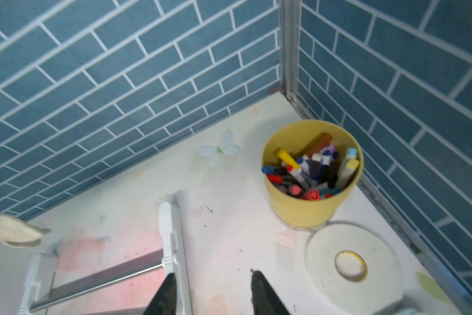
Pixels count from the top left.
the white tape roll at pixel (349,265)-the yellow cup at pixel (312,207) closer to camera	The yellow cup
the white tape roll at pixel (349,265) span across	4.9 in
